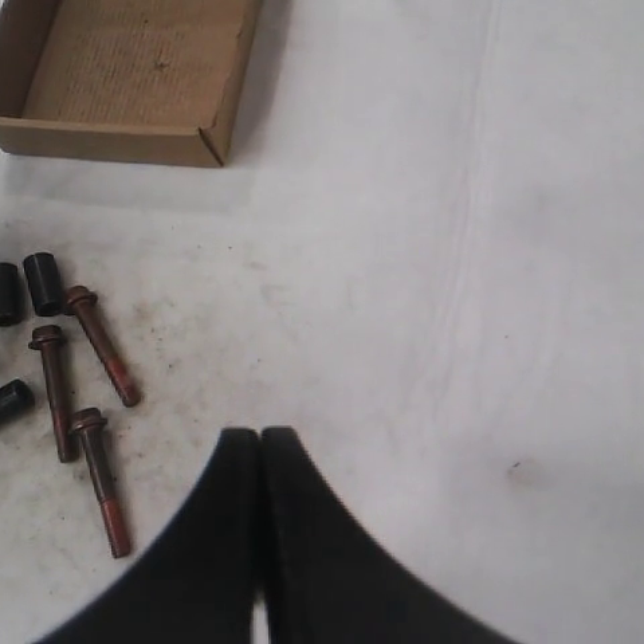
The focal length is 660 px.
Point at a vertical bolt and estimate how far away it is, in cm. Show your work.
Location: (89, 423)
Opposite edges: (85, 409), (115, 557)
Size in pixels = √((115 - 85)² + (557 - 409)²) = 151 px
Physical size ≈ 7.4 cm
Depth = focal length × physical size / size in pixels = 660 × 7.4 / 151 = 32.3 cm
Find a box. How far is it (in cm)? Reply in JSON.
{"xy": [133, 81], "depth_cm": 41.6}
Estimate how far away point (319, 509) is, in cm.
8.7
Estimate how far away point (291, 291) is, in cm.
34.8
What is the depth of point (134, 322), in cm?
36.4
